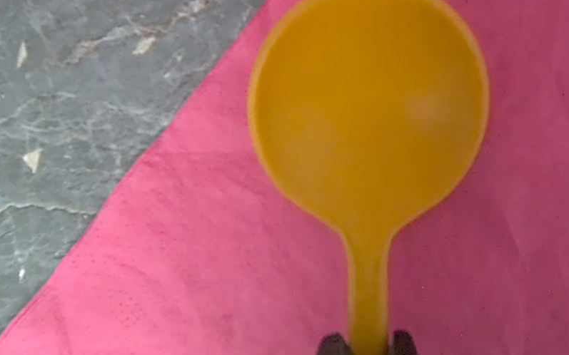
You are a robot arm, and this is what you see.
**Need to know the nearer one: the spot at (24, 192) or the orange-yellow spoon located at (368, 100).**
The orange-yellow spoon located at (368, 100).

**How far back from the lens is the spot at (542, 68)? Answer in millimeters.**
Approximately 84 mm.

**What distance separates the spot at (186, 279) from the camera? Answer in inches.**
Approximately 4.9 in.

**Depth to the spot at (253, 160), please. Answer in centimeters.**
Approximately 10.9 cm.

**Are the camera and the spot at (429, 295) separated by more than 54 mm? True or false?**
True.

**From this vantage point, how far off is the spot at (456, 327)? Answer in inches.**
Approximately 4.1 in.

